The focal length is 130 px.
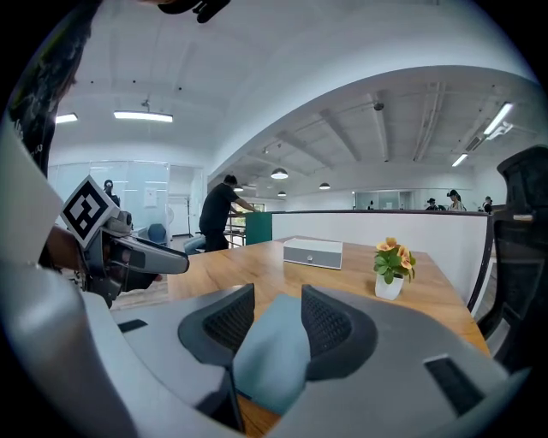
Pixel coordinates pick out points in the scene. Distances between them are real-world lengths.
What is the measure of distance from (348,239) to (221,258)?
84.2 cm

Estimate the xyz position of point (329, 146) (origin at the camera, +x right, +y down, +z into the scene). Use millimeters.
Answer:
(1805, -2636, 3980)

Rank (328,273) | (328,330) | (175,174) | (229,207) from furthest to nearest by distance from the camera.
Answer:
(175,174) > (229,207) > (328,273) > (328,330)

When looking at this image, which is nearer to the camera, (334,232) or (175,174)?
(334,232)

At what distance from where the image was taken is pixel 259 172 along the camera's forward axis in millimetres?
5441

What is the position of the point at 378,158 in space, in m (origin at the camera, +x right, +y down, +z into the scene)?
(3.919, -2.481, 4.017)

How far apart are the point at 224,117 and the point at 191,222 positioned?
11.005 ft

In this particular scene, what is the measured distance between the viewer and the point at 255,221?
1.706 meters

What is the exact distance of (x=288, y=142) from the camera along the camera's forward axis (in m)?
3.613

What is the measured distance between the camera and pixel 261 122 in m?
1.605

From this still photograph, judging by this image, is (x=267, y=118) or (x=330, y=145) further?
(x=330, y=145)

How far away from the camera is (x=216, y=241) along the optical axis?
5.133 feet

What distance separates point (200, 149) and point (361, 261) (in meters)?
4.141

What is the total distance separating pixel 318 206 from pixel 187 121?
5566mm

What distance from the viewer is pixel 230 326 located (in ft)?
0.239

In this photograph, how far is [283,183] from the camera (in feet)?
19.112

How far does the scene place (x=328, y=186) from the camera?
5.219 metres

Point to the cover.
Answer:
(270,351)
